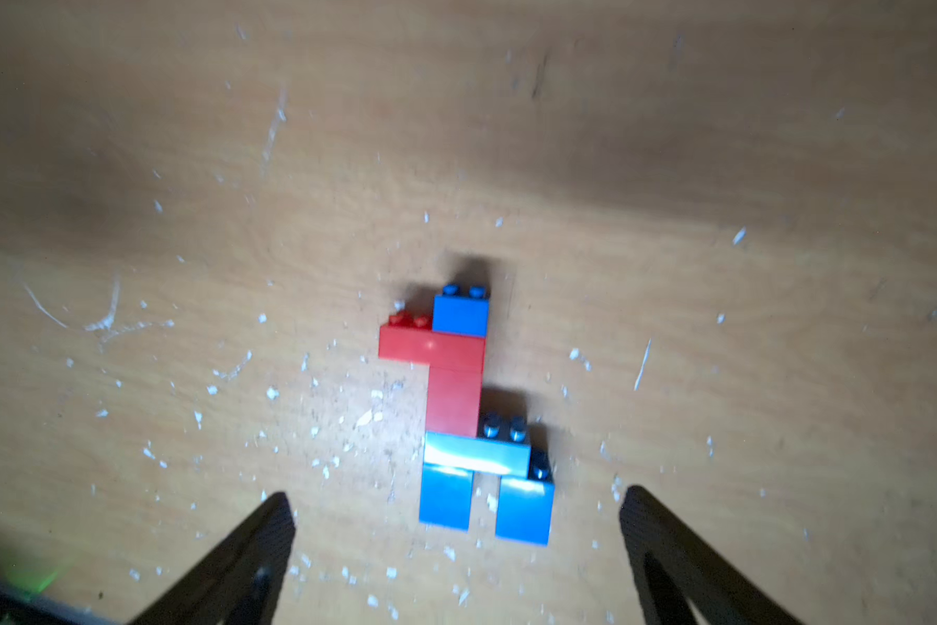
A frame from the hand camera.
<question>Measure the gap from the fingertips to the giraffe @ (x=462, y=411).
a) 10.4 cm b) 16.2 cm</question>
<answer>a</answer>
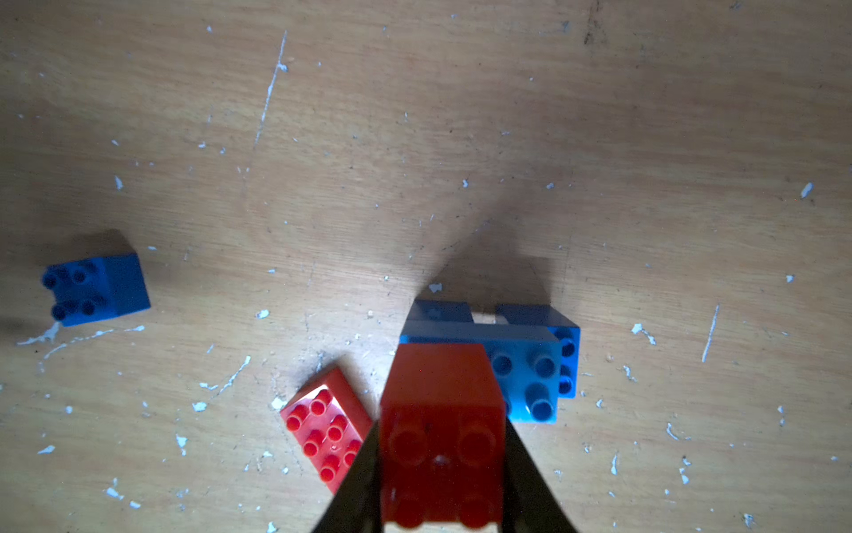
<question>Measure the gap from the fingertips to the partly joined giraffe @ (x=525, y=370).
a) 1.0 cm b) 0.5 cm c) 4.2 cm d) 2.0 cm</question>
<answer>c</answer>
